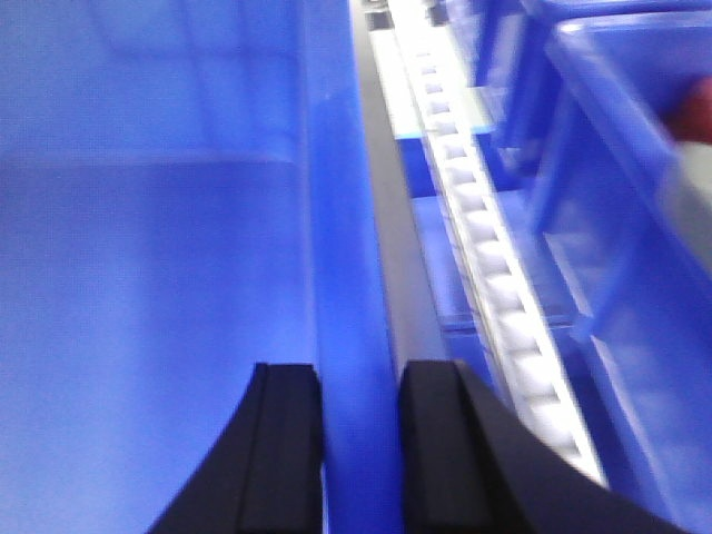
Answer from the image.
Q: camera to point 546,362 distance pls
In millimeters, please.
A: 391 mm
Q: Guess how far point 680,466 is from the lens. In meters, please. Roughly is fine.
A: 0.31 m
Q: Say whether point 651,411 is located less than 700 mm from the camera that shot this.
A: yep
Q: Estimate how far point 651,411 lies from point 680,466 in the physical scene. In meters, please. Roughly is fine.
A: 0.03 m
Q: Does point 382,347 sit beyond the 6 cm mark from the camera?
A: yep
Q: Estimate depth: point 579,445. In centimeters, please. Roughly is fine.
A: 35 cm
